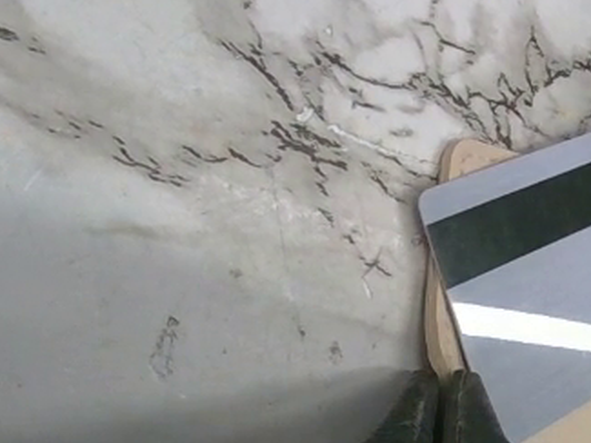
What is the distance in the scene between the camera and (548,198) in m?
0.157

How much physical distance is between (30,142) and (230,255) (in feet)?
0.107

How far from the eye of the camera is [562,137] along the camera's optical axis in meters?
0.164

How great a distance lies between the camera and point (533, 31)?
160 mm

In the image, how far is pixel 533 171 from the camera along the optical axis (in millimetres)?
156

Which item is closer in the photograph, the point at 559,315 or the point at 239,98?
the point at 239,98

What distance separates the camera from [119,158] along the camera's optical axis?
0.126 metres

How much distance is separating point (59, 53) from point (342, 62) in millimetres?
45

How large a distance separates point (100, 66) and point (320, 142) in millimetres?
36

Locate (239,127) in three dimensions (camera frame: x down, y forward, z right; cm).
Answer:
(-1.5, 13.4, -0.8)

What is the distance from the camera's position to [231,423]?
0.134 meters

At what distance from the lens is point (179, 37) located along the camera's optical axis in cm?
13.0

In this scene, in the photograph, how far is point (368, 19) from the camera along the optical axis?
14.4 centimetres

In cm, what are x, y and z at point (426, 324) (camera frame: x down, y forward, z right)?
(2.0, 15.0, 2.5)

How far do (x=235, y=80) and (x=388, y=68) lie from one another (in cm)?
2.9

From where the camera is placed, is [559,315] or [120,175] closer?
[120,175]

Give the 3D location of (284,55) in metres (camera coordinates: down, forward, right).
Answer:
(-0.027, 0.137, -0.001)

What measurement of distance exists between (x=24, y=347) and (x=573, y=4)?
12.4 centimetres

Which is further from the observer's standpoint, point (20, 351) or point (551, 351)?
point (551, 351)

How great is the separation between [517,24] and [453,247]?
4.9 cm

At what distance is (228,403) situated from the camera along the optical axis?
0.438ft
